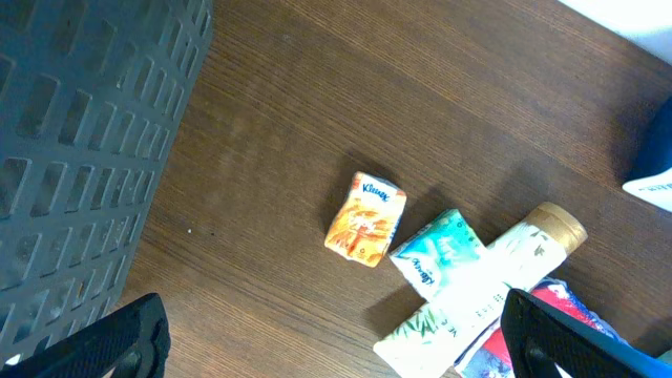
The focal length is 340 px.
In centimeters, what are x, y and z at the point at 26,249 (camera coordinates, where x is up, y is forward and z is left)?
(-2.8, 15.9, 14.7)

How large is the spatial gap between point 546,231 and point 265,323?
0.274m

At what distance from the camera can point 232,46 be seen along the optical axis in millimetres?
336

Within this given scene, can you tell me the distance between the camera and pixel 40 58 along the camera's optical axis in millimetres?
128

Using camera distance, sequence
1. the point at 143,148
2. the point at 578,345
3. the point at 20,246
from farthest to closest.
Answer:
1. the point at 143,148
2. the point at 20,246
3. the point at 578,345

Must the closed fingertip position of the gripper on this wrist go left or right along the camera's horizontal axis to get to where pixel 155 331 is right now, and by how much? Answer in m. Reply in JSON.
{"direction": "left", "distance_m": 0.048}

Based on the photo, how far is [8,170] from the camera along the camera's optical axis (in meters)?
0.133

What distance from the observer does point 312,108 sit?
0.338 metres

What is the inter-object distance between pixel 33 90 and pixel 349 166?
245mm

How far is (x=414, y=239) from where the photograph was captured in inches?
12.52

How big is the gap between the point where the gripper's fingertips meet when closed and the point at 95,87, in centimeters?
16.3

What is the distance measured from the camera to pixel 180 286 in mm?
326

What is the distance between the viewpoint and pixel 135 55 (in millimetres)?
194

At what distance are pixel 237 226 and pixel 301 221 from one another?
62mm

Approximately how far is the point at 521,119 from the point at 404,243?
0.177 metres

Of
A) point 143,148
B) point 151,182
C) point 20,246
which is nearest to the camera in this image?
point 20,246

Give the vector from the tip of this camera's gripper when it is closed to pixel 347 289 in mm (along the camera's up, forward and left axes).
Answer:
(-64, 239, -10)

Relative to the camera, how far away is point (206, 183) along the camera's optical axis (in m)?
0.331

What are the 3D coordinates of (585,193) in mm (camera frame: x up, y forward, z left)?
(-4, 349, -256)

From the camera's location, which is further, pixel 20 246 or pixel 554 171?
pixel 554 171

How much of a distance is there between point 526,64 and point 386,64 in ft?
0.478

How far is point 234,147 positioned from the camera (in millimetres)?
333

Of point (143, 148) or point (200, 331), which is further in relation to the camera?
point (200, 331)

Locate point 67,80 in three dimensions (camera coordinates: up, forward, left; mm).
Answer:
(48, 146, 117)

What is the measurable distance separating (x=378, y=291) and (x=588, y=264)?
220 mm

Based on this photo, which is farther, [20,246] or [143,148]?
[143,148]

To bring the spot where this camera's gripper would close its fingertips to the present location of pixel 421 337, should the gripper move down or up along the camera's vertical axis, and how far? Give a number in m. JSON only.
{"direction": "down", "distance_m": 0.100}
